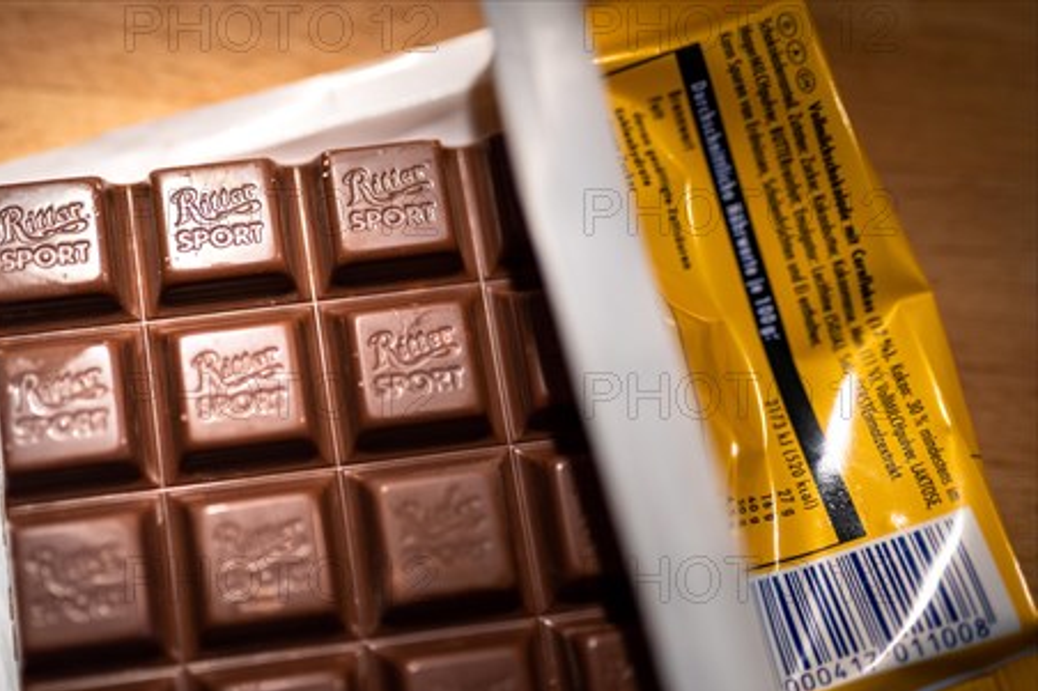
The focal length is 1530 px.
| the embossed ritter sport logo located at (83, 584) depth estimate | 20.1 centimeters. |
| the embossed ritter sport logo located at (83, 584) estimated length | 1.5 centimeters. |
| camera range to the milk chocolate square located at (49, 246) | 20.8 centimeters. |
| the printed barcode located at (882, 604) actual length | 3.2 centimeters. |
